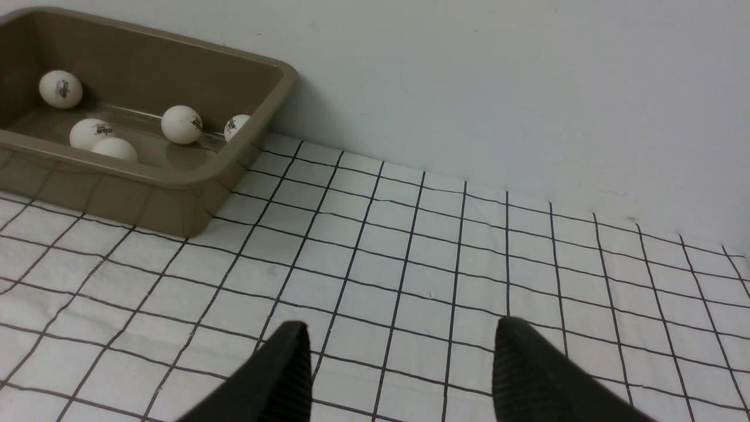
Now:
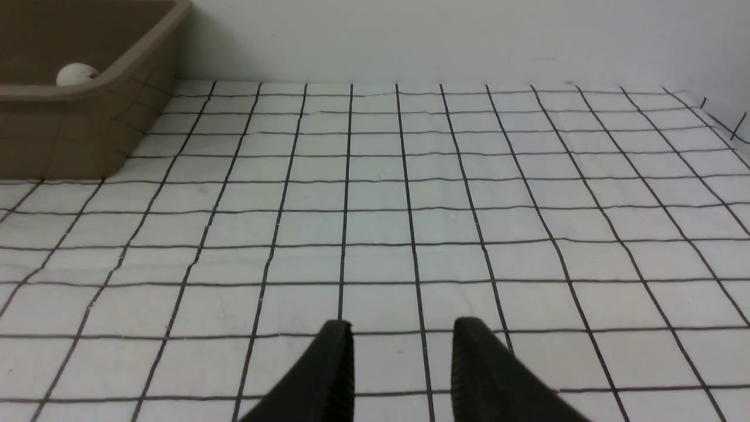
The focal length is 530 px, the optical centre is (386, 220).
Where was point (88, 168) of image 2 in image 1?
[177, 229]
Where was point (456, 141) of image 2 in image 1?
[508, 267]
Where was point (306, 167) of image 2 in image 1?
[366, 265]
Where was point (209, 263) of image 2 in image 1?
hidden
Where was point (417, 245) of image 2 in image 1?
[449, 386]
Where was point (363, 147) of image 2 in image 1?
[421, 253]
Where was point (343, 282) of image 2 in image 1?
[376, 415]
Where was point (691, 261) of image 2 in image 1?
out of view
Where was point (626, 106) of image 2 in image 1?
[680, 262]
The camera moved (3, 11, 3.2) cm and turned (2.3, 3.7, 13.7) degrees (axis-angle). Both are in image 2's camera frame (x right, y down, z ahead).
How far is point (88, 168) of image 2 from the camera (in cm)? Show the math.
Match in image 1: (177, 229)
Lens distortion: small
Without the rotation = (177, 229) rotated by (-2.3, -3.7, -13.7) degrees = (147, 306)
Disparity in y = 306 - 168 = 138 px
Pixels from centre = 306 - 220 = 86 px
Depth = (focal length * move down - pixels from centre * move ahead) / disparity = (530 * 11 - 86 * 3.2) / 138 = (5830 - 275.2) / 138 = 5554.8 / 138 = 40.3 cm
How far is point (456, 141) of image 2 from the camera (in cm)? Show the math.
Match in image 1: (508, 267)
Lens distortion: small
Without the rotation = (508, 267) rotated by (-2.3, -3.7, -13.7) degrees = (483, 262)
Disparity in y = 262 - 141 = 121 px
Pixels from centre = 262 - 220 = 42 px
Depth = (focal length * move down - pixels from centre * move ahead) / disparity = (530 * 11 - 42 * 3.2) / 121 = (5830 - 134.4) / 121 = 5695.6 / 121 = 47.1 cm
